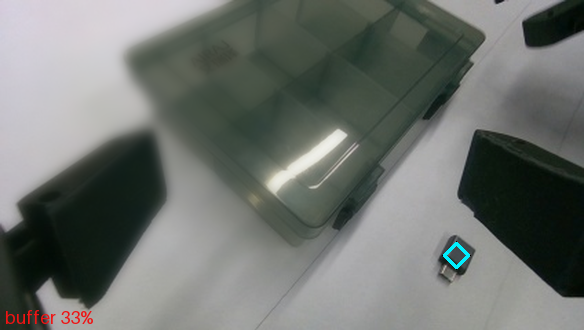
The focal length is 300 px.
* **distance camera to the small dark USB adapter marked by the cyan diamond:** 17 cm.
